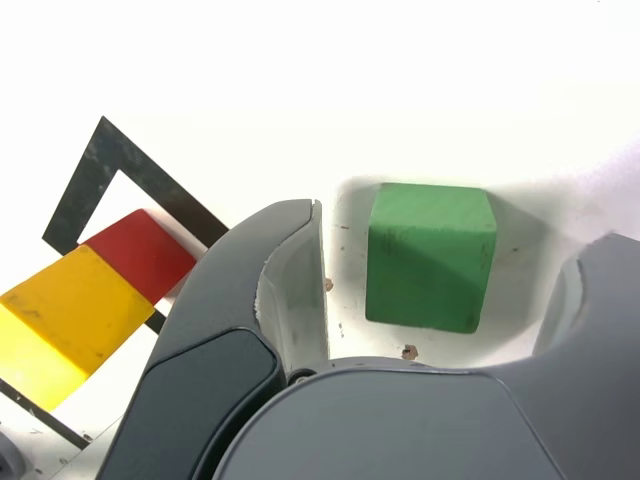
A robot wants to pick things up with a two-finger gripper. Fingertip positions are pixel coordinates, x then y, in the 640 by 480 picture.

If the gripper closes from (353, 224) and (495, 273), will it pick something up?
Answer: Yes

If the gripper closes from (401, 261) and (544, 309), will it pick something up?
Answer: No

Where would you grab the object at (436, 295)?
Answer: [[348, 232], [507, 248]]

